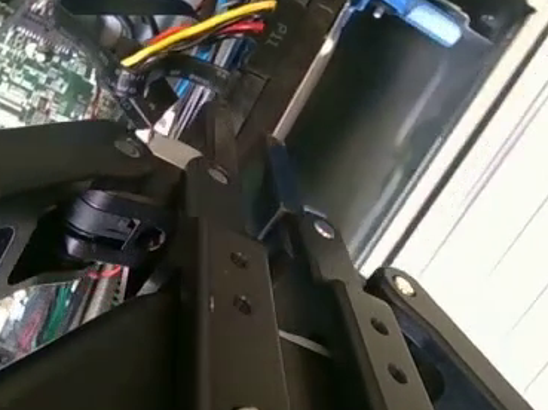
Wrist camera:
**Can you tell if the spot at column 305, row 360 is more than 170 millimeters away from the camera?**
Nope.

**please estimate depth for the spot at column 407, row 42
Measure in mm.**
243

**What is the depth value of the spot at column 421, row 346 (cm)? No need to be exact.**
11

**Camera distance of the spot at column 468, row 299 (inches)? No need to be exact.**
16

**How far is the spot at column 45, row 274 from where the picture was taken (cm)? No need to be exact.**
10

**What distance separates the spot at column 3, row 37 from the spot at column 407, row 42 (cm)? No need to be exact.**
20

